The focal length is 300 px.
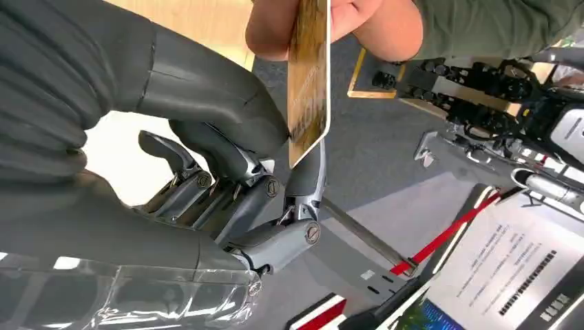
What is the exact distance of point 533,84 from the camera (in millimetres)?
1488

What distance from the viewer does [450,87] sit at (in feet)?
6.532

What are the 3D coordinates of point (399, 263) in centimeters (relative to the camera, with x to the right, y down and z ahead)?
(61.3, 55.5, 170.2)

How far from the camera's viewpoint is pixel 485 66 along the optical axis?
5.753ft

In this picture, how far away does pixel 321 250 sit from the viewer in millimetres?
1310

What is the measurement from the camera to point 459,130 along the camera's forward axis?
1.894 meters

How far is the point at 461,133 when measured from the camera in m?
1.883

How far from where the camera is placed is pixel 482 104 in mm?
1792

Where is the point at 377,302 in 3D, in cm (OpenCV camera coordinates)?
(33.1, 52.8, 115.7)

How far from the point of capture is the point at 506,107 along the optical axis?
1.731m

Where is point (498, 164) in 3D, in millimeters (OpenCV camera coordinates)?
(1172, -14, 1685)

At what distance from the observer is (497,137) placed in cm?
164.7

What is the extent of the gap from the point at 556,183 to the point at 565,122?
322mm
